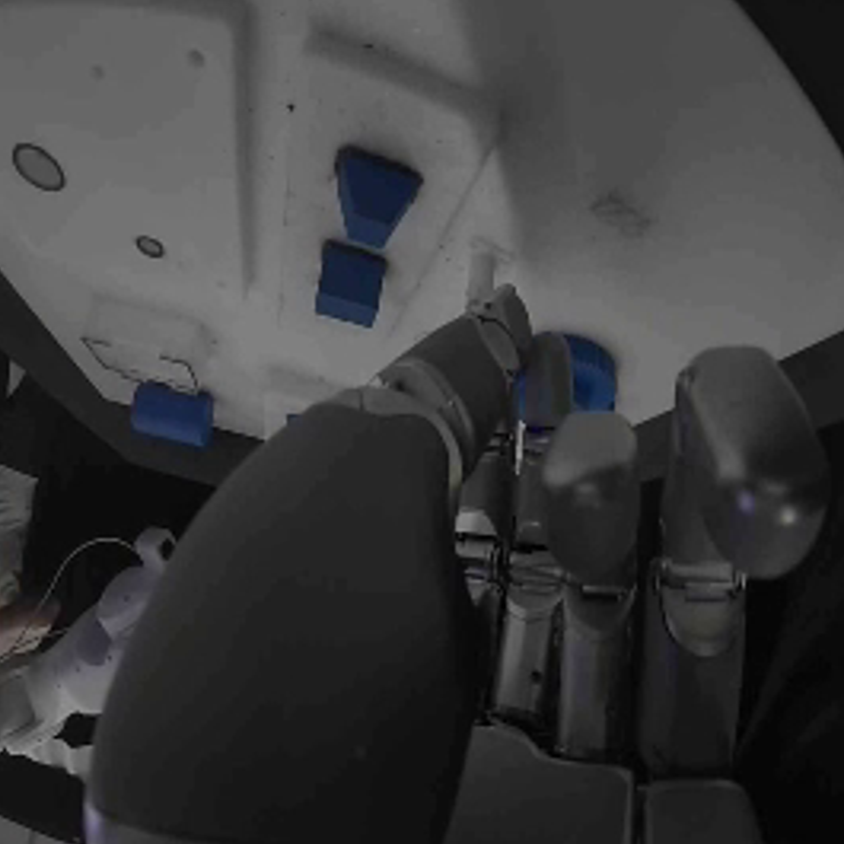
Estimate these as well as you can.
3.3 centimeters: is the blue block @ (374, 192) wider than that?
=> No.
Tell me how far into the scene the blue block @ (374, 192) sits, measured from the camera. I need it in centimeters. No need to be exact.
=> 10 centimeters.
